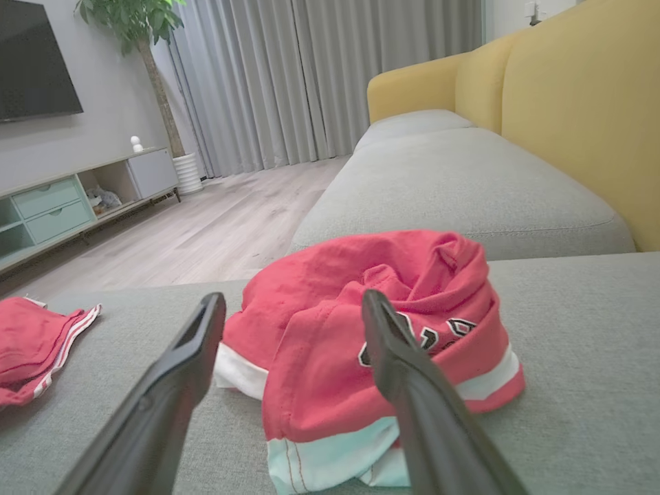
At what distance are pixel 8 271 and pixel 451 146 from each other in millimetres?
2549

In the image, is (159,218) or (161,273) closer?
(161,273)

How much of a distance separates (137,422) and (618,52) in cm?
85.0

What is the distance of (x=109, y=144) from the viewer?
8.773ft

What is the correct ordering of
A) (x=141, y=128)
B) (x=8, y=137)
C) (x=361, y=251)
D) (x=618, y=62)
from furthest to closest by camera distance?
(x=141, y=128) → (x=8, y=137) → (x=618, y=62) → (x=361, y=251)

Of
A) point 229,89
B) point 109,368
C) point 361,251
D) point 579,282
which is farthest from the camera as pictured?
point 229,89

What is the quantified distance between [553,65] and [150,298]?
1046 mm

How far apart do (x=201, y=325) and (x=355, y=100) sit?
3676 millimetres

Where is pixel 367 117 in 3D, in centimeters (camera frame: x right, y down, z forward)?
(35.6, -126.8, 350.5)

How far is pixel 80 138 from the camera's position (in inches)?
94.74

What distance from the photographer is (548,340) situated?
0.817ft

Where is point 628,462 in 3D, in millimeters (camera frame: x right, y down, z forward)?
(145, 104, 165)

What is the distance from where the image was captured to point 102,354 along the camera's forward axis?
0.309 metres

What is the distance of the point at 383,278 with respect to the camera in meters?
0.220

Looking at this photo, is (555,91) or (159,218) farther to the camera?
(159,218)

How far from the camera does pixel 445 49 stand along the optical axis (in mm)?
3194

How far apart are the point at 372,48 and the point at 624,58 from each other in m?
3.062

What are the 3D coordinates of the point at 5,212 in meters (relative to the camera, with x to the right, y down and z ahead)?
(-1.789, -0.203, 1.663)

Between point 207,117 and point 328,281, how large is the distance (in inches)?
158.68

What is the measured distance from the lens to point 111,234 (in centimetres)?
235.1

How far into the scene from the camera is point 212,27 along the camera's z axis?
3393 mm

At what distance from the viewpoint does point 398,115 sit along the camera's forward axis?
2.493 metres
